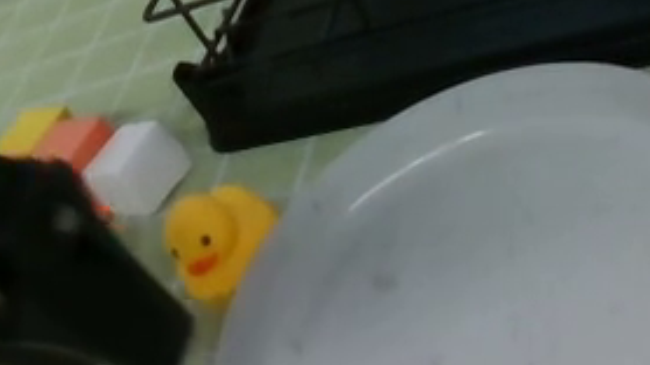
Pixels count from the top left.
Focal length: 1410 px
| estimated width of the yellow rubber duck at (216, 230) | 3.6cm |
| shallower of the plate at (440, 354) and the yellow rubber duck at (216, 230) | the plate |
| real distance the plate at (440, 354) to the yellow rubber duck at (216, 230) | 10.8cm |
